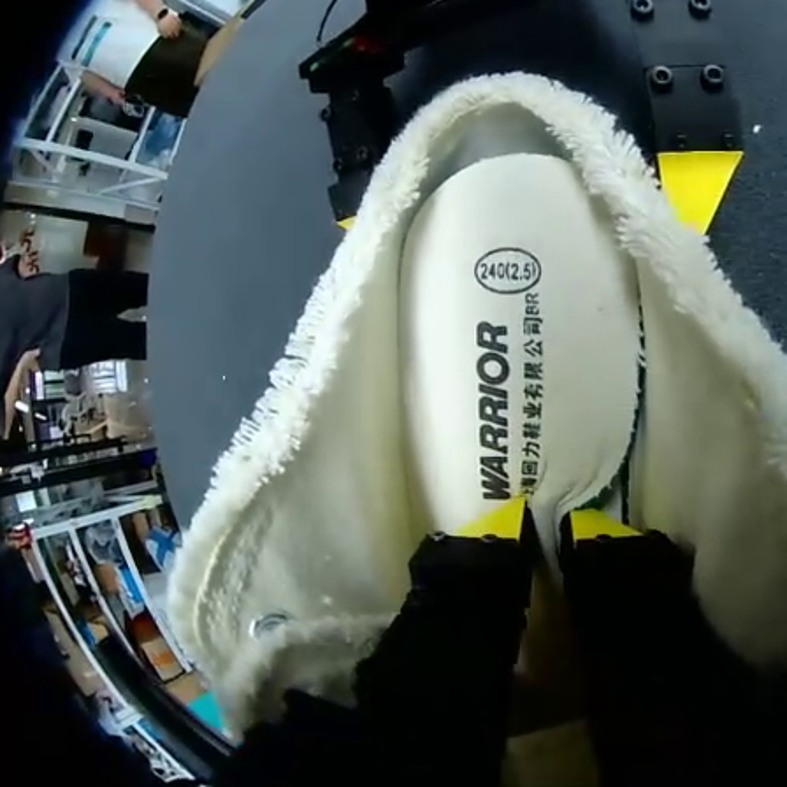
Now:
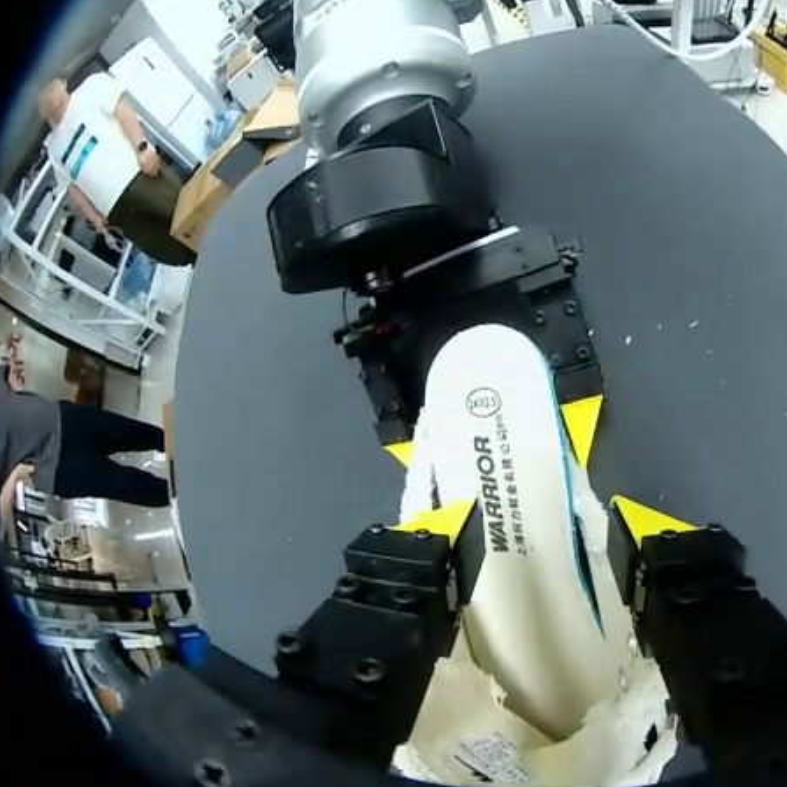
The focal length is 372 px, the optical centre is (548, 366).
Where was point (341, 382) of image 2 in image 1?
[317, 156]
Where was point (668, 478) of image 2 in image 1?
out of view
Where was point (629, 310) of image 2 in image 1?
[756, 93]
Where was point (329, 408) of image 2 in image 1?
[296, 192]
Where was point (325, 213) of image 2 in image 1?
moved
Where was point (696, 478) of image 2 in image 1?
out of view
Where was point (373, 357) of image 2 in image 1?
[348, 88]
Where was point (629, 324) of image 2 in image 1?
[756, 109]
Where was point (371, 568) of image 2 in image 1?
on the gripper
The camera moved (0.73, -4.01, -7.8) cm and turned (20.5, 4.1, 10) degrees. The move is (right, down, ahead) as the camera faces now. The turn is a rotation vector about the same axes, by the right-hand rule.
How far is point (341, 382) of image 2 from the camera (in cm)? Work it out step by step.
Match in image 1: (317, 156)
Lens distortion: too large to triangulate
Depth by eye ≈ 22.7 cm
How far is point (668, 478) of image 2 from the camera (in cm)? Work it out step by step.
Match in image 1: out of view, so can't triangulate
Depth by eye ≈ 17.8 cm
